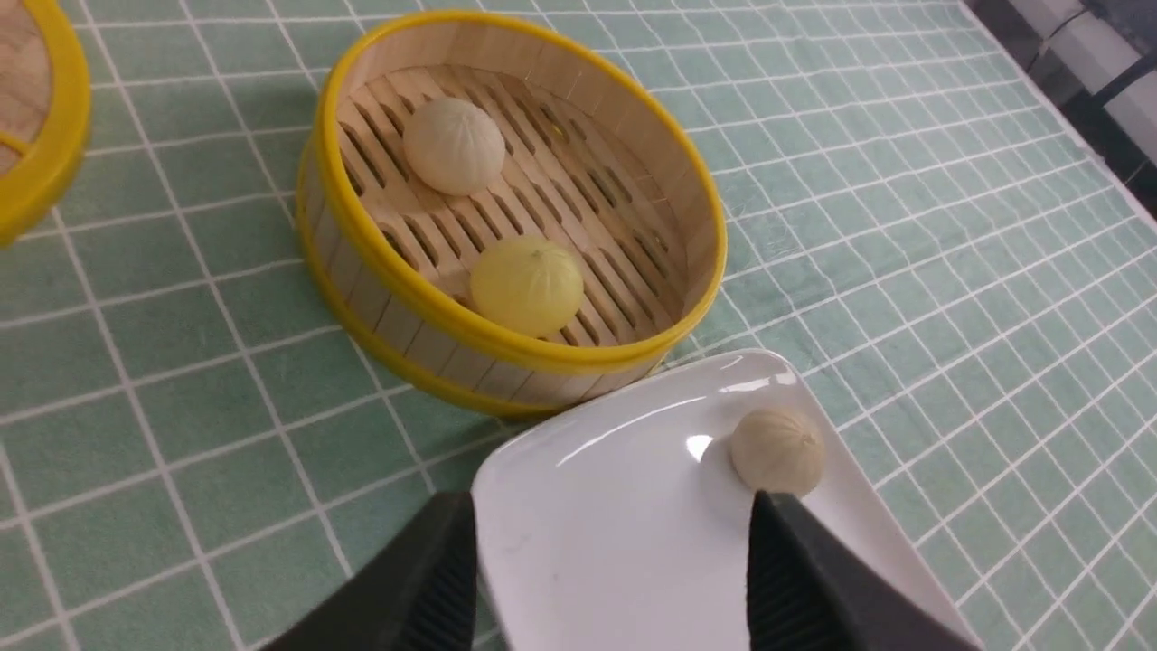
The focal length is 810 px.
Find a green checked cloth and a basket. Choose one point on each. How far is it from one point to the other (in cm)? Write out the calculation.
Green checked cloth: at (222, 455), depth ~ 34.3 cm
Basket: at (604, 188), depth ~ 49.4 cm
Gap across the image ~ 21.5 cm
Depth gap = 49.4 - 34.3 = 15.1 cm
Distance = sqrt(gap across the image**2 + depth gap**2) = sqrt(21.5**2 + 15.1**2) = 26.3 cm
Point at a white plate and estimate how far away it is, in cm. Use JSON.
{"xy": [612, 498], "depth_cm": 40.8}
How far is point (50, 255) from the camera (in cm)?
35.4
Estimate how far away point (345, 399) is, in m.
0.38
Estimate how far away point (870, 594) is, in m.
0.09
